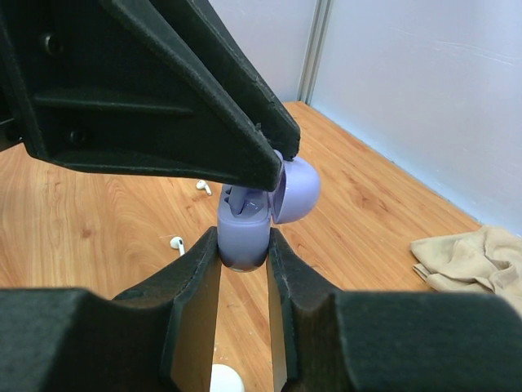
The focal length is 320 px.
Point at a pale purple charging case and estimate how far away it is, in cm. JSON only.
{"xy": [243, 233], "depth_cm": 11.2}
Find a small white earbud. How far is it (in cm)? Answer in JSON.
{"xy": [176, 242], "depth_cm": 41.2}
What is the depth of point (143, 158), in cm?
11.2
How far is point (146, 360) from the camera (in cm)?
5.1
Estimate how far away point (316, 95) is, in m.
0.896
